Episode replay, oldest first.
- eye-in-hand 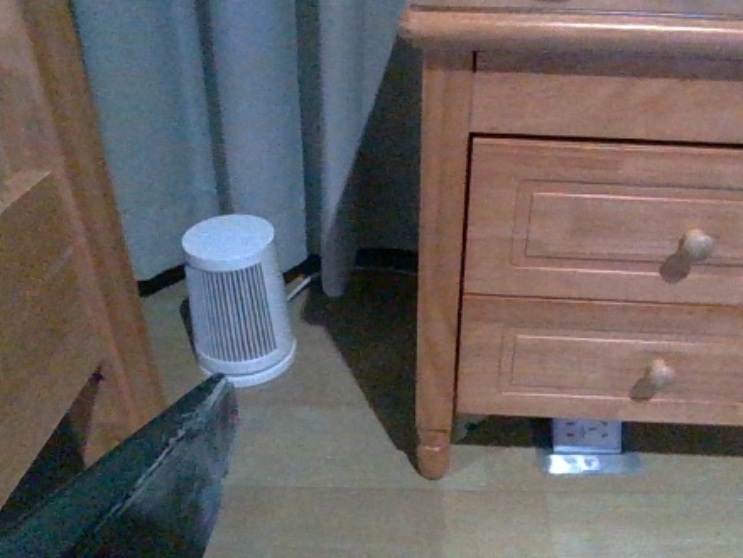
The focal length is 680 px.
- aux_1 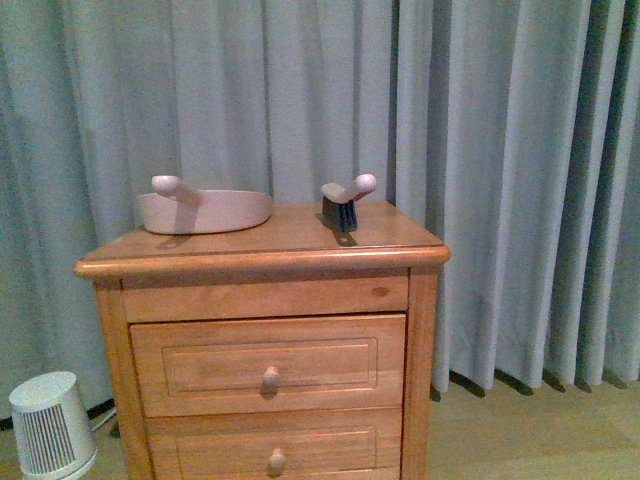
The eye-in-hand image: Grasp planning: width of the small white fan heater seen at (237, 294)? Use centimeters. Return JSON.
{"value_cm": 12.1}

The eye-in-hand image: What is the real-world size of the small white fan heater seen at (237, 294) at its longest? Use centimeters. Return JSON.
{"value_cm": 22.3}

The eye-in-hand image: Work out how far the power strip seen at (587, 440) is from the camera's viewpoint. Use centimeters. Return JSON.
{"value_cm": 76.6}

